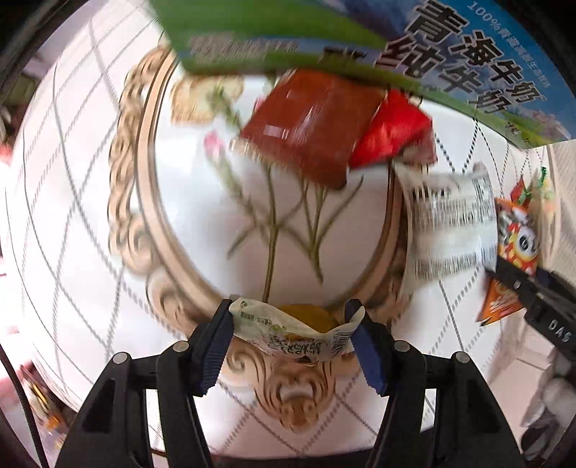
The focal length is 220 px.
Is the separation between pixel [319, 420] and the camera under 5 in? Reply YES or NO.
NO
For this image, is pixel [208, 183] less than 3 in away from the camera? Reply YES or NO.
NO
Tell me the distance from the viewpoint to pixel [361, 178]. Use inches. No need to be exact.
6
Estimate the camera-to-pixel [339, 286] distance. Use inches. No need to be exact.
6
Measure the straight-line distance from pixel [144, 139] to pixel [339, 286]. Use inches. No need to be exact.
7
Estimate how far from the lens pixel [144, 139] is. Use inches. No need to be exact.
5
